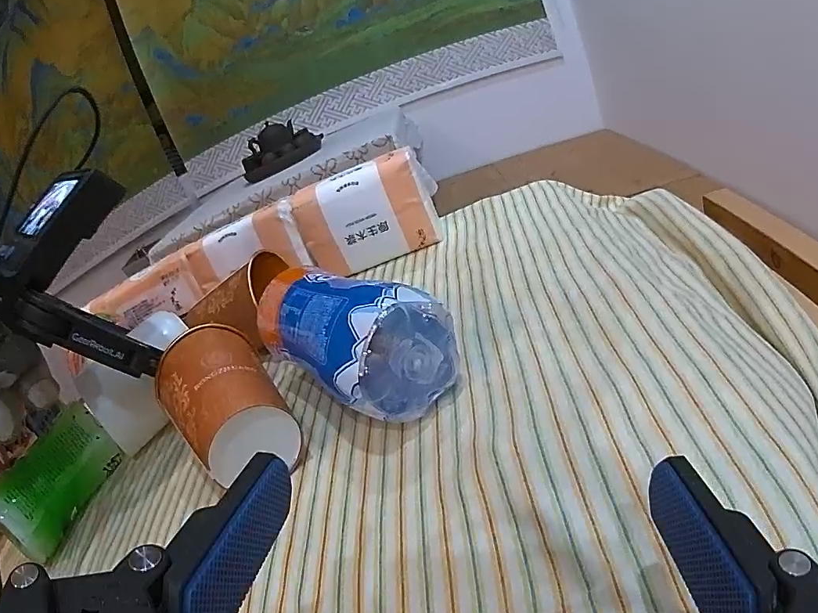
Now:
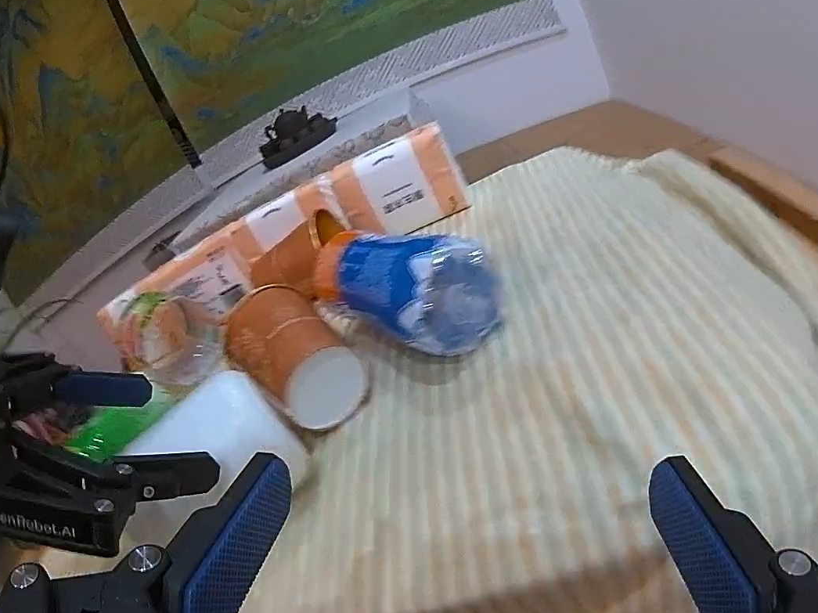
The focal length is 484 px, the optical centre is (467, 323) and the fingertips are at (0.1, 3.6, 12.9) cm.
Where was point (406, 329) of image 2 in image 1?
[344, 392]
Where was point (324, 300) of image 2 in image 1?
[267, 343]
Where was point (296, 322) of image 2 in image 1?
[226, 372]
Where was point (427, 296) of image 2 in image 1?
[365, 358]
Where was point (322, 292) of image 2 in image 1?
[265, 334]
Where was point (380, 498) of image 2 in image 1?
[303, 582]
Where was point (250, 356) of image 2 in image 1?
[177, 406]
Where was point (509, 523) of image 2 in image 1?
out of view
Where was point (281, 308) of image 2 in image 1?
[214, 353]
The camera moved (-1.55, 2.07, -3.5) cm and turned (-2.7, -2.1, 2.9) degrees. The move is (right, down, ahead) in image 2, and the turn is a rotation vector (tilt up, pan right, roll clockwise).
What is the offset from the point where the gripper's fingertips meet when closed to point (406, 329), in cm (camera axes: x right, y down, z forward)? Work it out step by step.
Same point in image 1: (344, 392)
Lens distortion: small
With the camera's turn undone = (344, 392) rotated by (2.7, 2.1, -2.9) degrees = (366, 374)
Shift in y = 374 − 329 = 45 px
Pixels from centre = 374 − 323 = 51 px
Depth = (focal length × move down − pixels from centre × move ahead) ÷ shift = (484 × 2.07 − 51 × (-3.5)) ÷ 45 = (1001.88 − (-178.5)) ÷ 45 = 1180.38 ÷ 45 = 26.2 cm
Right of the camera = (x − centre x) × depth ÷ focal length = (406 − 467) × 26.2 ÷ 484 = -3.3 cm
Down from the camera = (y − centre y) × depth ÷ focal length = (329 − 323) × 26.2 ÷ 484 = 0.3 cm
From the fingertips = (right, down, depth) − fingertips = (-3.3, 0.3, 26.2) − (0.1, 3.6, 12.9) = (-3.4, -3.3, 13.3) cm
Would closing now pinch that exact spot? no
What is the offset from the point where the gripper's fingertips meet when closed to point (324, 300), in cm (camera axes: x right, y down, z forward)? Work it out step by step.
Same point in image 1: (267, 343)
Lens distortion: too large to triangulate
Estimated depth ≈ 32.4 cm
Right of the camera ≈ -9.9 cm
Down from the camera ≈ -1.6 cm
From the fingertips = (right, down, depth) − fingertips = (-9.9, -1.6, 32.4) − (0.1, 3.6, 12.9) = (-10.0, -5.2, 19.5) cm
Would closing now pinch that exact spot? no
